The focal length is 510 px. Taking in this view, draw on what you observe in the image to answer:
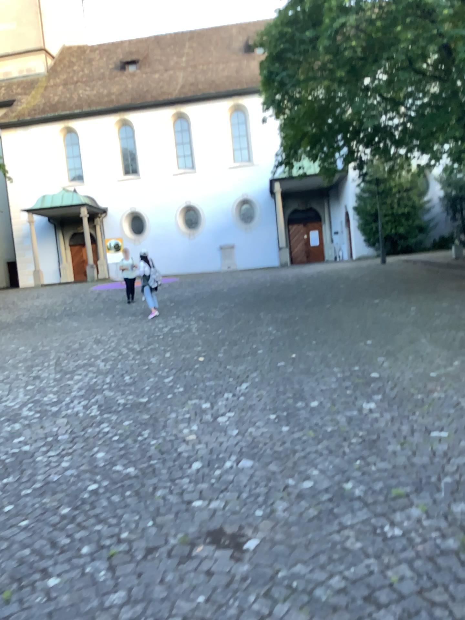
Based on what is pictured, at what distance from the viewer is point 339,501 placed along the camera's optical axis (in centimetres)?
290

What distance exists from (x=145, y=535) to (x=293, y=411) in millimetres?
2025

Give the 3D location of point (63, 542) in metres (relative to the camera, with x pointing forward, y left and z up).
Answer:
(2.75, 0.91, -1.29)

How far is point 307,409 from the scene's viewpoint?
4.50 metres

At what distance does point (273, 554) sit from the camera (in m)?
2.45

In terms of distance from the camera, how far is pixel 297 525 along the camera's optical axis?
2.69 m

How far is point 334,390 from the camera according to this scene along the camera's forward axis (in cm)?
494

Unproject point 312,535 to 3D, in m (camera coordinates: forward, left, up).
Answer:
(2.59, -0.41, -1.17)

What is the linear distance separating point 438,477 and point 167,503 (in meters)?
1.63

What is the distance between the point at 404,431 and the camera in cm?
378

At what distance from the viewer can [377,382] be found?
4.99m

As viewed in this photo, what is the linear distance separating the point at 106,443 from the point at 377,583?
2.63 meters

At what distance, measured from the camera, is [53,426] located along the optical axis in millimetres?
4699

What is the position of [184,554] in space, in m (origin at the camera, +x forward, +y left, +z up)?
(2.53, 0.23, -1.24)

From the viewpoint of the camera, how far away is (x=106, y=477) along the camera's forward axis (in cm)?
356
